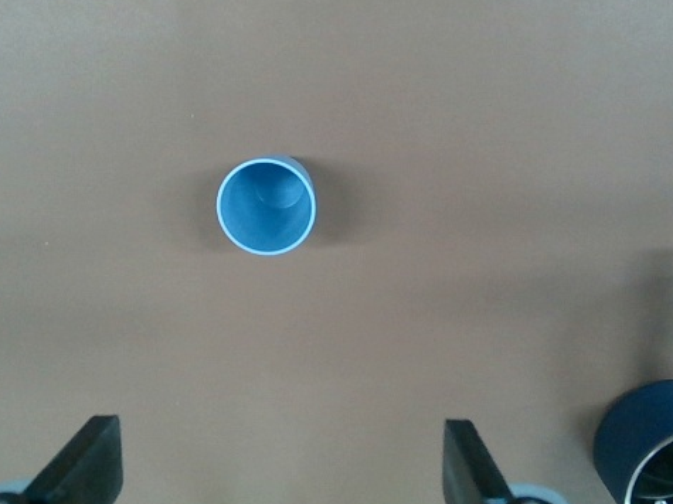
| nearer the camera, the spot at pixel (156, 486) or the spot at pixel (509, 118) | The spot at pixel (509, 118). |
| 3D dist the spot at pixel (6, 411) to the spot at pixel (509, 118) | 24.5 inches. |
| line length the spot at pixel (641, 419) to the spot at pixel (666, 123) | 11.5 inches. |
| far object the spot at pixel (43, 173) vs the spot at pixel (6, 411) | The spot at pixel (6, 411). |
| distance from the spot at pixel (156, 486) to the spot at pixel (498, 53) | 23.4 inches. |
| depth of the spot at pixel (666, 123) | 20.2 inches. |
| the spot at pixel (498, 53) z distance from camera | 19.4 inches. |
